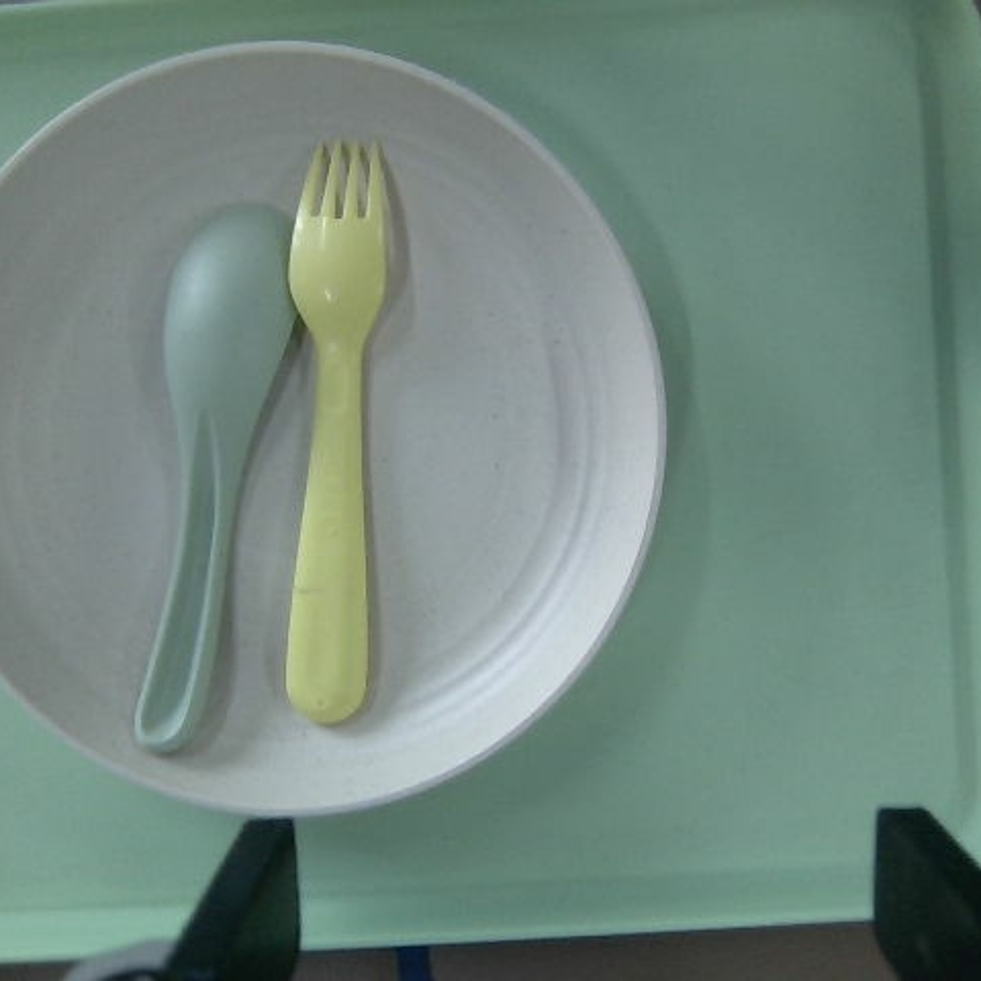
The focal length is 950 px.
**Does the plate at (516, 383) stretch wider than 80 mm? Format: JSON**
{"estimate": true}

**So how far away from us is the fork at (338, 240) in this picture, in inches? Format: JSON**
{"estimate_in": 10.0}

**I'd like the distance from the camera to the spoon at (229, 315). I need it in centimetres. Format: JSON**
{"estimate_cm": 25.4}

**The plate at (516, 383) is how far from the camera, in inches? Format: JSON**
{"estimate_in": 10.6}

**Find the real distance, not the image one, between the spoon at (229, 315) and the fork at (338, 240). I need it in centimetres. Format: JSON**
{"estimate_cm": 3.5}

